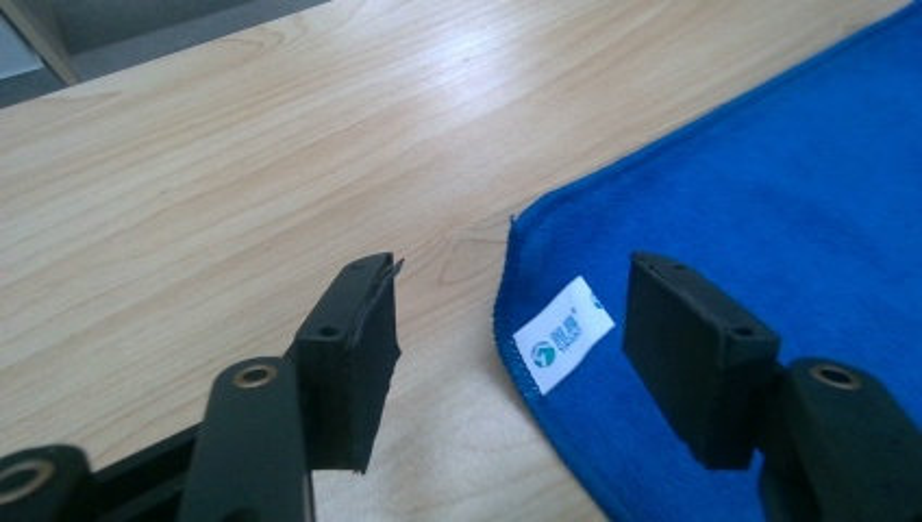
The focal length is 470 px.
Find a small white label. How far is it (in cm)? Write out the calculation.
Position in the image: (564, 331)
Edges: (542, 314), (584, 358)
Apparent size = sqrt((584 - 542)^2 + (358 - 314)^2) = 61 px
Physical size ≈ 2.0 cm
Depth = focal length * physical size / apparent size = 470 * 2.0 / 61 = 15.4 cm
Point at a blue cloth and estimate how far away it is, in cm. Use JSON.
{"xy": [773, 194], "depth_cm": 19.0}
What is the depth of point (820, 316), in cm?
16.2
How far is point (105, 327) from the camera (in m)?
0.157
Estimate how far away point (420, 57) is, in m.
0.238
